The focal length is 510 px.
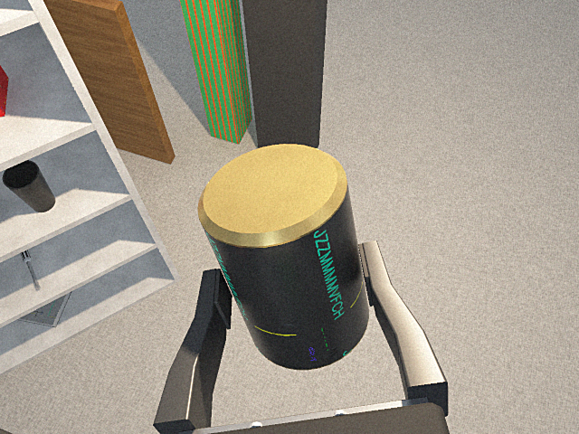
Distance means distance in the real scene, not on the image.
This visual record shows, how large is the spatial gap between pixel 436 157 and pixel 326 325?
158.6 cm

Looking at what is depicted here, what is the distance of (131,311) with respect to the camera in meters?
1.50

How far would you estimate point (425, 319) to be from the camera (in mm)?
1470

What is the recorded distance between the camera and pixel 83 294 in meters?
1.50

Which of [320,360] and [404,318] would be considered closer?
[404,318]

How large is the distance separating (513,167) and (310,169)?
1.66 m

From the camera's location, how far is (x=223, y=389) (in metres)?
1.38

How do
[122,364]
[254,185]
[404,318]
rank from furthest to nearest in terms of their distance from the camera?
[122,364] > [254,185] > [404,318]

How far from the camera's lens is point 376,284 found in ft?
0.80

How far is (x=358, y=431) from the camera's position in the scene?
7.58 inches

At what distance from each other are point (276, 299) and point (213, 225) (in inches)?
1.88

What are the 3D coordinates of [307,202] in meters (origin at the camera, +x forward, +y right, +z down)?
(0.231, 0.008, -0.006)

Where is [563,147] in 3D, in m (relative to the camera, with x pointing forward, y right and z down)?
(1.768, 0.941, -0.238)

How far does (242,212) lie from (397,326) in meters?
0.09

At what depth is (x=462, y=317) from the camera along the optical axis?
1471 mm

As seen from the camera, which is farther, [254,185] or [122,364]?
[122,364]

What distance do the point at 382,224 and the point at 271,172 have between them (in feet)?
4.62

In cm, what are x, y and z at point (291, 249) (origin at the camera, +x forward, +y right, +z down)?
(22.5, 0.1, 1.4)

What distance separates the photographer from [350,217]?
0.25m

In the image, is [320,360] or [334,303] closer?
[334,303]

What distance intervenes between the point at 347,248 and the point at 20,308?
1214 mm

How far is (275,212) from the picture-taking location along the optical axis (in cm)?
23.1

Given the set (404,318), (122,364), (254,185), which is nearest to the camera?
(404,318)
